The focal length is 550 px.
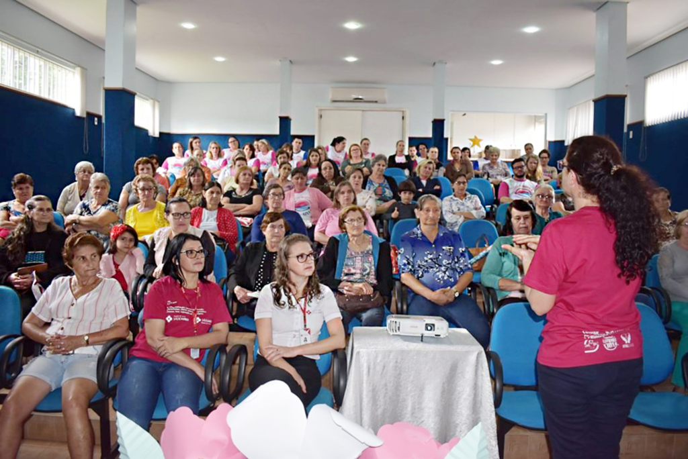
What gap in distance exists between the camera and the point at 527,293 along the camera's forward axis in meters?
1.58

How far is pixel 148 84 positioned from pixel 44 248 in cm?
1010

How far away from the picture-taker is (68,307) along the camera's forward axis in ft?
8.80

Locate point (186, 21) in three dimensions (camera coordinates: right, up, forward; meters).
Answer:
(-2.33, 3.08, 8.16)

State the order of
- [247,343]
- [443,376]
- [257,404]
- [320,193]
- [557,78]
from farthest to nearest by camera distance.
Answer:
[557,78], [320,193], [247,343], [443,376], [257,404]

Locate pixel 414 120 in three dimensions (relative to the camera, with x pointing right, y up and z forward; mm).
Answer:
(1719, 2648, 13375)

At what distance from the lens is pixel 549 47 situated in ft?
30.5

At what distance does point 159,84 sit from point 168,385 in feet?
40.4

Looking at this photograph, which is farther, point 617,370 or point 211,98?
point 211,98

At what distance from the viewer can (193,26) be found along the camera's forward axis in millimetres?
8391

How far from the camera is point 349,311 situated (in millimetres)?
3314

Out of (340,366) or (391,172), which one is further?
(391,172)

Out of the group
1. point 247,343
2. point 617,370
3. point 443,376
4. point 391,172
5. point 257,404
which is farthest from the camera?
point 391,172

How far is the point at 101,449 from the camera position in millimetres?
2502

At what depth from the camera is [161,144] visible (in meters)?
13.6

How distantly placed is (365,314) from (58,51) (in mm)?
7820

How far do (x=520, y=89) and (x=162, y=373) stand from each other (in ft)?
41.6

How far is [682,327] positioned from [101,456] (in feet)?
10.9

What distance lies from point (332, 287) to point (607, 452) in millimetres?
2089

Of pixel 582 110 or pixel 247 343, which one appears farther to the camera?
pixel 582 110

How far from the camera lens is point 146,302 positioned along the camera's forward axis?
257 centimetres

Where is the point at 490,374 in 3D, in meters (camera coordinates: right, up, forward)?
(0.65, -0.64, 2.46)

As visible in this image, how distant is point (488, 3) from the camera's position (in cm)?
703
